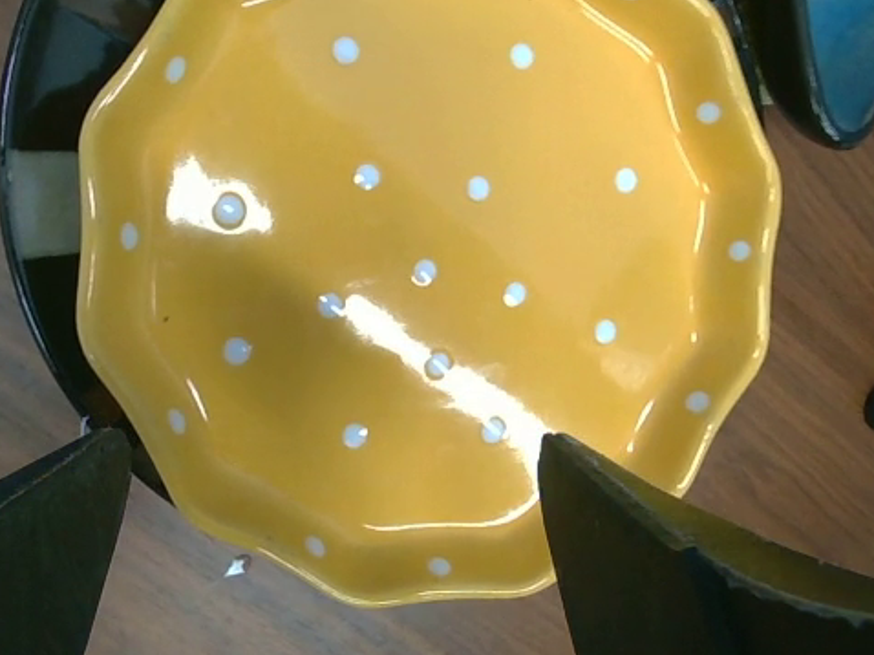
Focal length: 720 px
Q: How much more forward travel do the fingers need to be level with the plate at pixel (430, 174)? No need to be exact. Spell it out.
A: eight centimetres
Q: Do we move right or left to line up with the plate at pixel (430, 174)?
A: right
